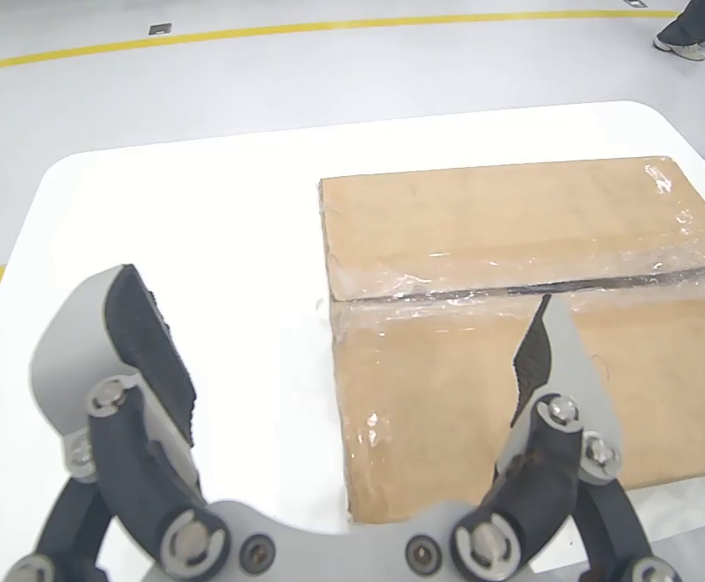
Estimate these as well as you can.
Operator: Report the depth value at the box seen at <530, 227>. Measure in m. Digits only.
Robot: 0.25
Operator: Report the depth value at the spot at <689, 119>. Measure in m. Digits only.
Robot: 1.77
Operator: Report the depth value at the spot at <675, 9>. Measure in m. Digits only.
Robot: 2.42
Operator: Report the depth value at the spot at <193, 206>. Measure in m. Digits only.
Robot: 0.51
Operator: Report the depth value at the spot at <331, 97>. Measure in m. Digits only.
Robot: 1.72
